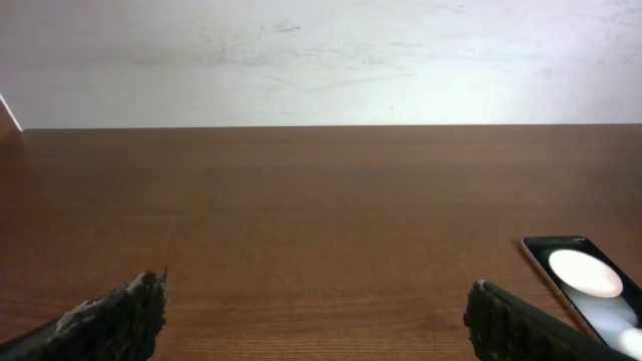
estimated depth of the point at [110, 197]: 42.9 cm.
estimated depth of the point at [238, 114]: 60.5 cm.
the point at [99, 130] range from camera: 60.9 cm.
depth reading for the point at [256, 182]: 45.8 cm.
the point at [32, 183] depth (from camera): 45.9 cm.
